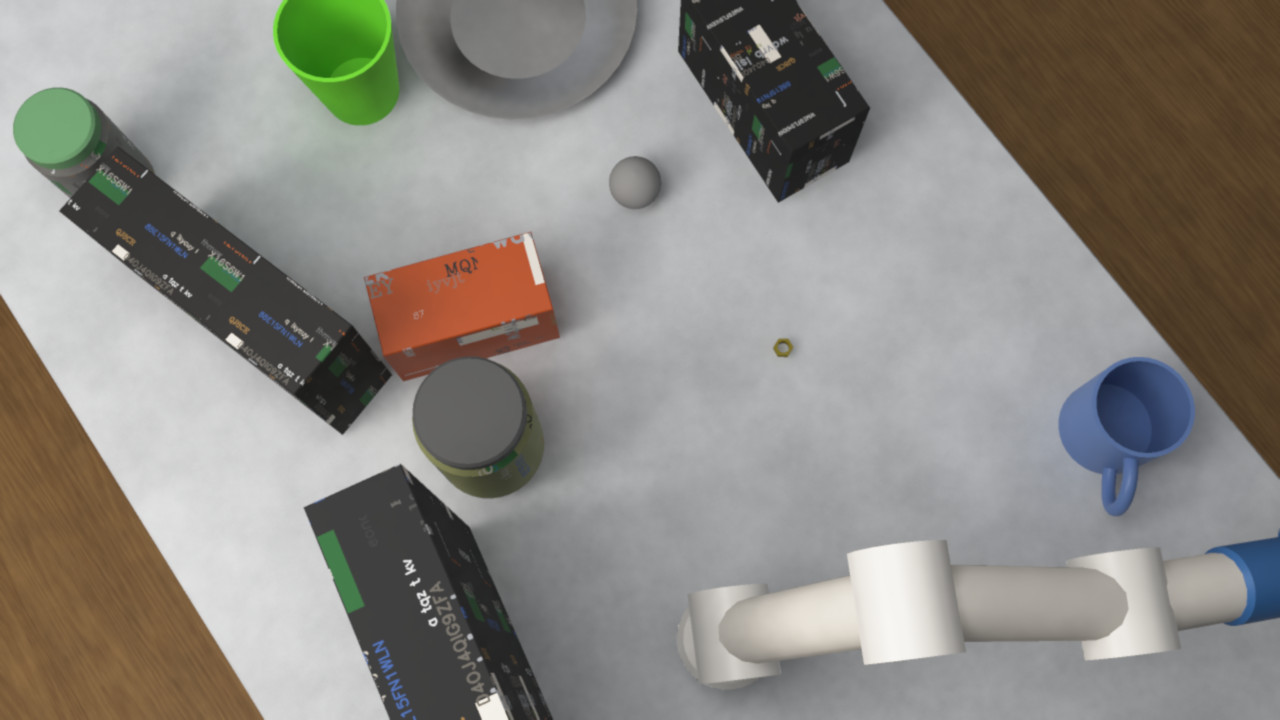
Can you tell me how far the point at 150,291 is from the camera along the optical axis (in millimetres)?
1021

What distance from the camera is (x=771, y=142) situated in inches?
38.11

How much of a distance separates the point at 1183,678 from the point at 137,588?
4.444ft

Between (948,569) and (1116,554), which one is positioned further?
(1116,554)

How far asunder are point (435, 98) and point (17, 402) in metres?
1.094

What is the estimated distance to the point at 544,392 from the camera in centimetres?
100.1

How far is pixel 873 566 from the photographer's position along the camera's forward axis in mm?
678

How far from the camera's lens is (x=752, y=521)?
3.208 ft

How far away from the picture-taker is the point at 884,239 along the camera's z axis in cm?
102.9

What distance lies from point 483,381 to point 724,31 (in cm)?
30.9

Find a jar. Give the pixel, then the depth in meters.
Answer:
(478, 427), 0.863 meters

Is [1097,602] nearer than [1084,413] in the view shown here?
Yes

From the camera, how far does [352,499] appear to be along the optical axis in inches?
27.37

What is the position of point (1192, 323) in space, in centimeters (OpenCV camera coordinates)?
(77.1, -5.1, 187.8)

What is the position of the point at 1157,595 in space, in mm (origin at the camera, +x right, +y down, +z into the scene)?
(286, 130, 744)

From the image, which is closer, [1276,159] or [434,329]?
[434,329]

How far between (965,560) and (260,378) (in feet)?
1.757

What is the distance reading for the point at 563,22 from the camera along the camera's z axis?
3.505 feet
